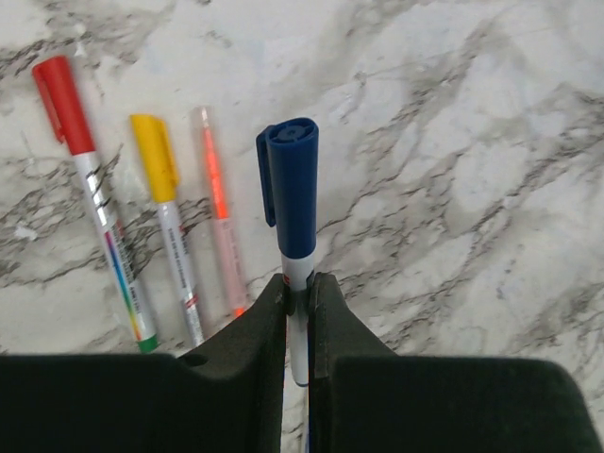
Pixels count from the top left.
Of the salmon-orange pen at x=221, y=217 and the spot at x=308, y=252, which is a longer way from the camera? The salmon-orange pen at x=221, y=217.
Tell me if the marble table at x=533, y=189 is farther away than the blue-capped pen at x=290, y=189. Yes.
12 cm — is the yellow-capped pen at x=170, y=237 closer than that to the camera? No.
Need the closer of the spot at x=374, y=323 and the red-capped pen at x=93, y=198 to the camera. The red-capped pen at x=93, y=198.
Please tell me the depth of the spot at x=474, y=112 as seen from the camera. 25.6 cm.
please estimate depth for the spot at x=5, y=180 18.7 cm.
